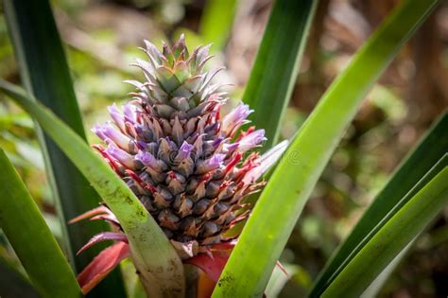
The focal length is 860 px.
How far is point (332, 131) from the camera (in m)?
0.340
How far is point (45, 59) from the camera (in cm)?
46.1
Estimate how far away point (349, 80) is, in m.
0.337
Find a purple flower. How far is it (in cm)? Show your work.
Pixel: (112, 135)
Endpoints: (94, 126), (131, 147)
Size in pixels = sqrt((131 - 94)**2 + (147 - 126)**2) = 43 px
Physical size ~ 2.0 cm
Depth = focal length * physical size / size in pixels = 860 * 2.0 / 43 = 40.0 cm
